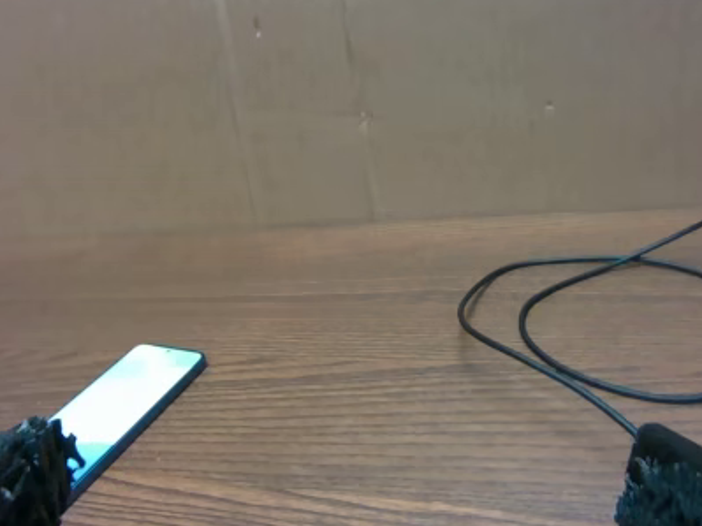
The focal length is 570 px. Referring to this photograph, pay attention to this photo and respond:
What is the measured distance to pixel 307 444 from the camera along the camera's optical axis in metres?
0.359

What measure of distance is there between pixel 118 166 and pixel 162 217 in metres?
0.083

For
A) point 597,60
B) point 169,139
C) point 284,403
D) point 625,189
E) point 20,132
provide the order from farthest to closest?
1. point 20,132
2. point 169,139
3. point 625,189
4. point 597,60
5. point 284,403

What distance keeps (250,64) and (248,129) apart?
0.238 feet

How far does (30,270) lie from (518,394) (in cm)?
60.8

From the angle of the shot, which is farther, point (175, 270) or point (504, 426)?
point (175, 270)

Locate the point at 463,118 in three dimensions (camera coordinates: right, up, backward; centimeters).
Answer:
(11.5, 14.8, -58.0)

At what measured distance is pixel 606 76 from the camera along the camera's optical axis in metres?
0.528

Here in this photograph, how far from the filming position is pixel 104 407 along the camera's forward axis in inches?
16.31

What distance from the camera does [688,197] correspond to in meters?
0.556

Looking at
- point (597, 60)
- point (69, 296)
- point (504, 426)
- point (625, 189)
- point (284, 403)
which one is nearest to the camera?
point (504, 426)

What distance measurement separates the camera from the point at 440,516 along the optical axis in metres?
0.299

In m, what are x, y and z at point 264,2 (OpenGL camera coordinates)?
(-0.089, 0.270, -0.581)

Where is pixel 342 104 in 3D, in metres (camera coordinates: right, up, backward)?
(-0.009, 0.170, -0.607)

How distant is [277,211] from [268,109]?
0.122m

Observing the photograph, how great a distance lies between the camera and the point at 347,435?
0.361 m

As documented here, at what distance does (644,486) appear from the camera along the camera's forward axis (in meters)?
0.092

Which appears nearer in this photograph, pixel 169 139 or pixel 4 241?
pixel 169 139

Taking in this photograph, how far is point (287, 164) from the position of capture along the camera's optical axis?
0.655 meters

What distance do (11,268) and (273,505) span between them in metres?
0.568

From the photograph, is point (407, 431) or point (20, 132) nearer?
point (407, 431)

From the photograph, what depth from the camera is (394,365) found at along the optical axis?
1.360 feet

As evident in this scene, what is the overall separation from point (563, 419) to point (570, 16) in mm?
371
